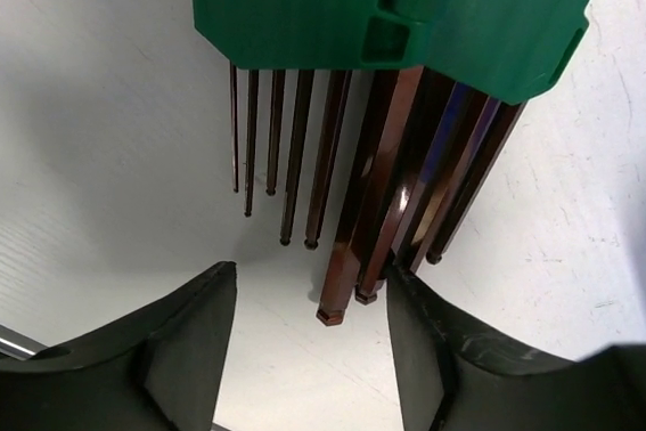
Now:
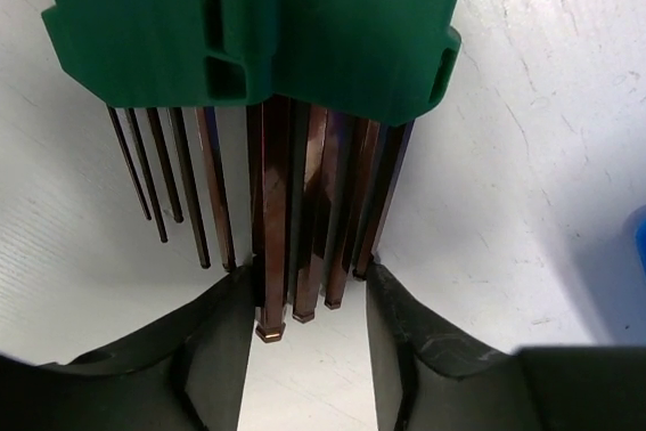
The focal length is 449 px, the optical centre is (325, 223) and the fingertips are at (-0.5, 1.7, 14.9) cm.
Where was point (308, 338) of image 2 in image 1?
[369, 318]
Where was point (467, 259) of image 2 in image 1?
[545, 236]
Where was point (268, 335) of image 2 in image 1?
[330, 318]
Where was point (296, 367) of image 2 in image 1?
[351, 349]
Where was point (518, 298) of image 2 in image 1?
[587, 278]
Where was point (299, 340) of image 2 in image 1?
[360, 320]
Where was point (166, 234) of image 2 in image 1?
[252, 207]
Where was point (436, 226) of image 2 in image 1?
[523, 200]
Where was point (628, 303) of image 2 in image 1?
out of view
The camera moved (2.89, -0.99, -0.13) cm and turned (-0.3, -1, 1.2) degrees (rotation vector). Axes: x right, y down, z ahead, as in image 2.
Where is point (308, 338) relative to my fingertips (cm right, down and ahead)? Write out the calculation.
In image 1: (369, 318)
Lens distortion: small
Corrected for the turn = (369, 318) rotated by (0.3, 1, -1.2) degrees = (379, 315)
Disparity in x = 379 − 308 = 71 px
Pixels from centre = 379 − 325 = 54 px
Depth = (focal length × move right − pixels from centre × move ahead) ÷ disparity = (449 × 2.89 − 54 × (-0.13)) ÷ 71 = (1297.61 − (-7.02)) ÷ 71 = 1304.63 ÷ 71 = 18.4 cm
Right of the camera = (x − centre x) × depth ÷ focal length = (308 − 325) × 18.4 ÷ 449 = -0.7 cm
Down from the camera = (y − centre y) × depth ÷ focal length = (338 − 223) × 18.4 ÷ 449 = 4.7 cm
Offset = (right, down, depth) − fingertips = (-0.7, 4.7, 18.4) − (-0.5, 1.7, 14.9) = (-0.2, 3.0, 3.5) cm
Is that point where the fingertips would close? no
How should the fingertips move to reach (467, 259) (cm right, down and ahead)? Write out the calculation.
In image 1: (545, 236)
Lens distortion: small
Corrected for the turn = (545, 236) rotated by (0.3, 1, -1.2) degrees = (555, 229)
Disparity in x = 555 − 467 = 88 px
Pixels from centre = 555 − 325 = 230 px
Depth = (focal length × move right − pixels from centre × move ahead) ÷ disparity = (449 × 2.89 − 230 × (-0.13)) ÷ 88 = (1297.61 − (-29.9)) ÷ 88 = 1327.51 ÷ 88 = 15.1 cm
Right of the camera = (x − centre x) × depth ÷ focal length = (467 − 325) × 15.1 ÷ 449 = 4.8 cm
Down from the camera = (y − centre y) × depth ÷ focal length = (259 − 223) × 15.1 ÷ 449 = 1.2 cm
Offset = (right, down, depth) − fingertips = (4.8, 1.2, 15.1) − (-0.5, 1.7, 14.9) = (5.3, -0.5, 0.2) cm
Is that point where the fingertips would close? no
